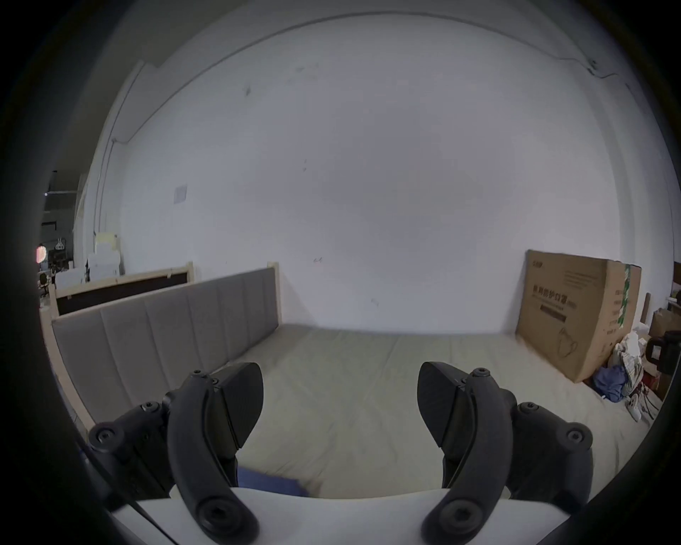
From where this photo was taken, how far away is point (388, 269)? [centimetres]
107.1 centimetres
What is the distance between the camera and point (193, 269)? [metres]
1.377 metres
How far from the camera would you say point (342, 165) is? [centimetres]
104.7 centimetres
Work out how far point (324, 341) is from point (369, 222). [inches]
26.5 inches
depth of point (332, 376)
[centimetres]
68.9 centimetres
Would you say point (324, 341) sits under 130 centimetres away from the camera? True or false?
True
